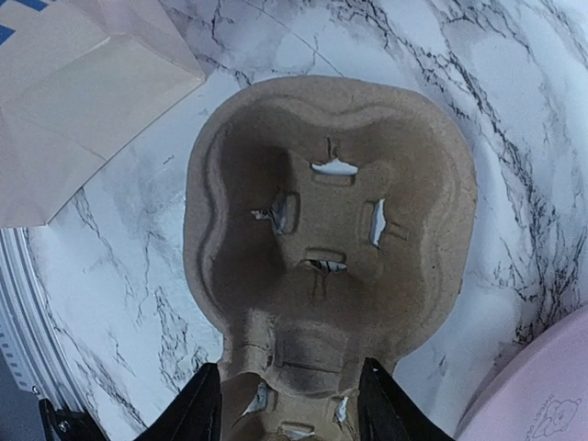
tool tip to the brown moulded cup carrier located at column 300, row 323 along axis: 2.3 centimetres
